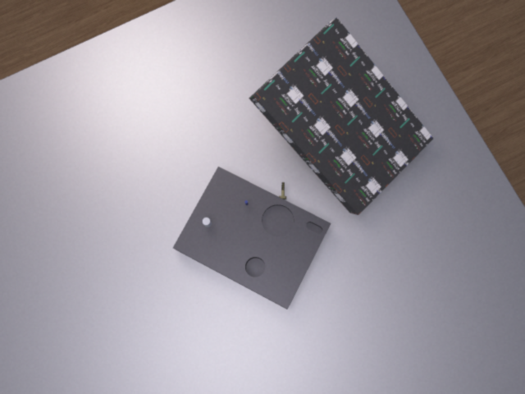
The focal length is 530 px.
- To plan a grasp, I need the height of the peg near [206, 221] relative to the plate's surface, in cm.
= 2.0
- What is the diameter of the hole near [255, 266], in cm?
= 2.8
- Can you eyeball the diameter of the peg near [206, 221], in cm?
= 1.1
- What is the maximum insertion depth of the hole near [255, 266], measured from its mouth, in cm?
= 1.9
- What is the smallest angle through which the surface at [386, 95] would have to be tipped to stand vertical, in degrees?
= 67
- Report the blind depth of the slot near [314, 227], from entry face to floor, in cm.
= 0.8
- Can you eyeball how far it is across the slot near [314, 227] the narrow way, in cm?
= 1.1
